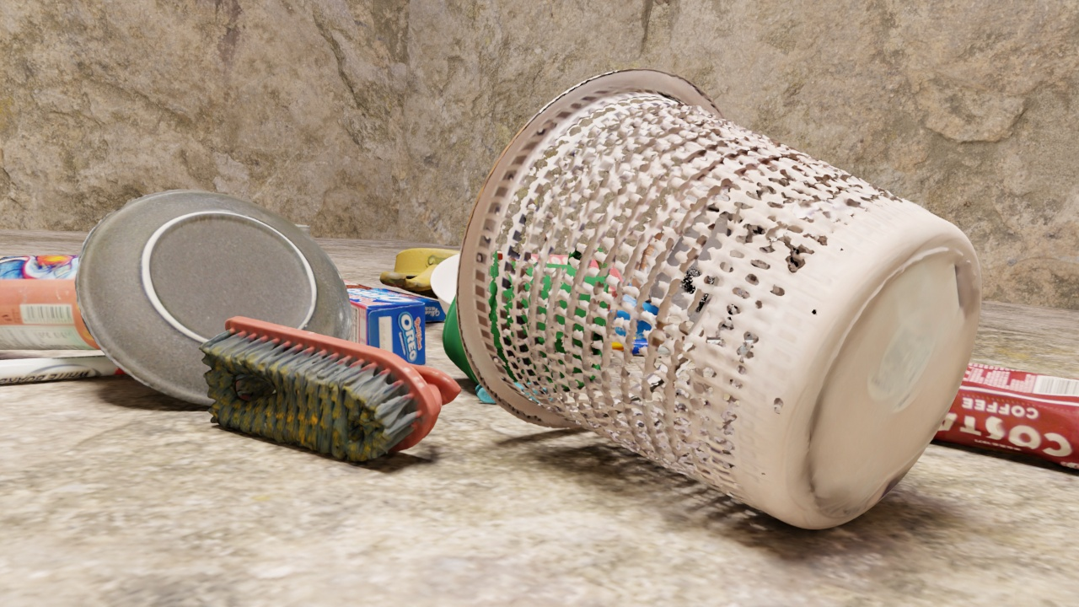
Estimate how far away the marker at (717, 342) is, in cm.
79.7
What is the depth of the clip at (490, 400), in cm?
56.1
